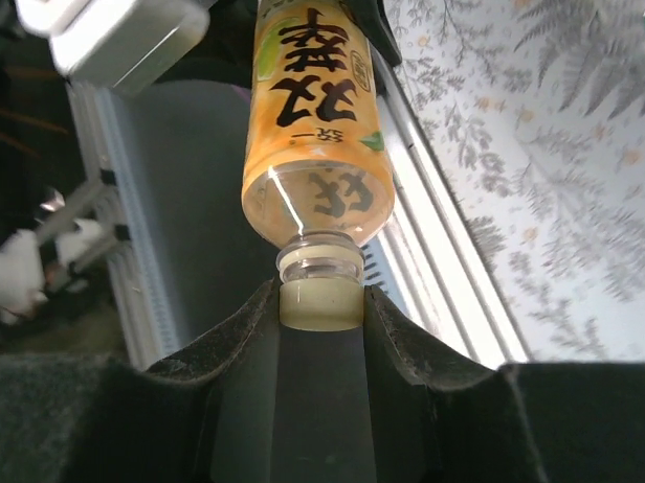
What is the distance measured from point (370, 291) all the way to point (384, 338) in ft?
0.130

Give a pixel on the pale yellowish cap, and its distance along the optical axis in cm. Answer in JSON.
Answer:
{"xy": [321, 305], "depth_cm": 13.6}

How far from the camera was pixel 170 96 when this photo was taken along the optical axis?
65.9 centimetres

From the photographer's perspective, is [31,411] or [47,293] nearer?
[31,411]

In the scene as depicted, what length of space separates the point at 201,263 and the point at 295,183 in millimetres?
493

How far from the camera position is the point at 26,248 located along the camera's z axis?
85.5 centimetres

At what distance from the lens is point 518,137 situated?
0.372 metres

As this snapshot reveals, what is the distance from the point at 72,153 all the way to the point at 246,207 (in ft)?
8.759

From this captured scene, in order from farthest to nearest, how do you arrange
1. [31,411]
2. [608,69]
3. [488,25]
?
1. [488,25]
2. [608,69]
3. [31,411]

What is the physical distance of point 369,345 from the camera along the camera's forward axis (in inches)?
4.72

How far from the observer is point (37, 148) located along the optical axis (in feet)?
8.443

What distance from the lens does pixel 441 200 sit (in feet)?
1.352

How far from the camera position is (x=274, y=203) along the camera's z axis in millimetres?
153

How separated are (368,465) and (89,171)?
692 mm

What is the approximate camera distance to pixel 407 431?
0.066 meters

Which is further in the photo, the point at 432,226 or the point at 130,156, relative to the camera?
the point at 130,156

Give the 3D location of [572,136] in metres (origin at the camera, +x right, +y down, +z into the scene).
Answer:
(0.216, -0.091, 0.349)

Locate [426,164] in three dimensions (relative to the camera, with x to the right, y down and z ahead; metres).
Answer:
(0.107, -0.079, 0.421)
